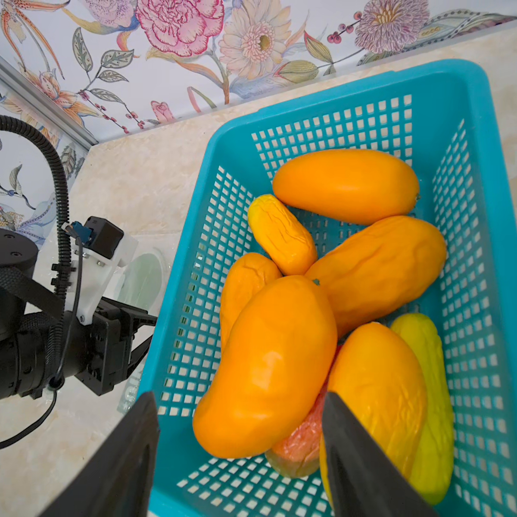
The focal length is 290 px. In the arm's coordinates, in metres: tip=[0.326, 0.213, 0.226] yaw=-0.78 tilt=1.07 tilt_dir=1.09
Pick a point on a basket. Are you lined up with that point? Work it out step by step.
Basket: at (421, 112)
Spot straight below the gripper: (355, 425)
Gap right in the picture ≈ 0.115 m
Gap up in the picture ≈ 0.241 m
Picture right, in the arm's axes = (cos(yaw), sin(yaw)) = (cos(-0.78), sin(-0.78)) = (0.711, -0.703)
Picture up, in the arm's axes = (-sin(yaw), cos(yaw)) = (0.703, 0.711)
Move = gap right × picture right + gap up × picture up = 0.115 × (0.711, -0.703) + 0.241 × (0.703, 0.711) = (0.251, 0.091) m
Target = tip + move = (0.326, 0.213) + (0.251, 0.091) = (0.577, 0.304) m
Length of the move = √(0.251² + 0.091²) = 0.267 m
Lined up (within 0.02 m)? 0.267 ≥ 0.02, so no
